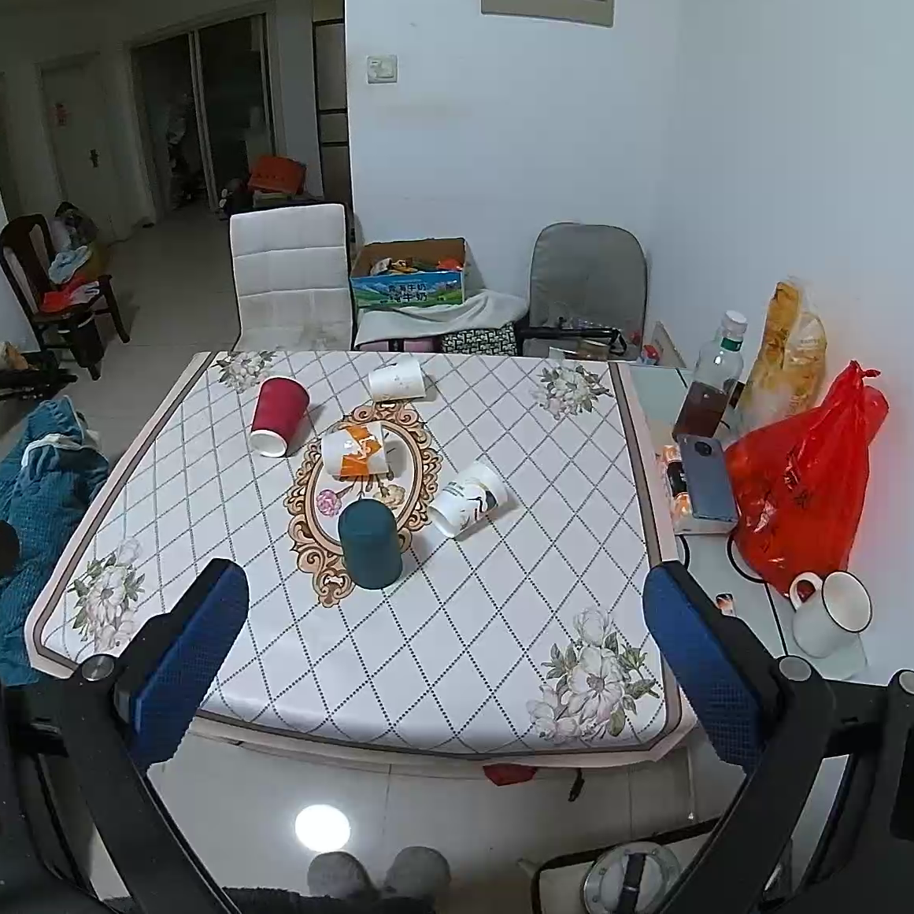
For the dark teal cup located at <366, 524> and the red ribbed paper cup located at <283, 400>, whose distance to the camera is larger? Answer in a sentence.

It would be the red ribbed paper cup.

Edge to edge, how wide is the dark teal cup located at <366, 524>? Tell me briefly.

Roughly 7.0 cm.

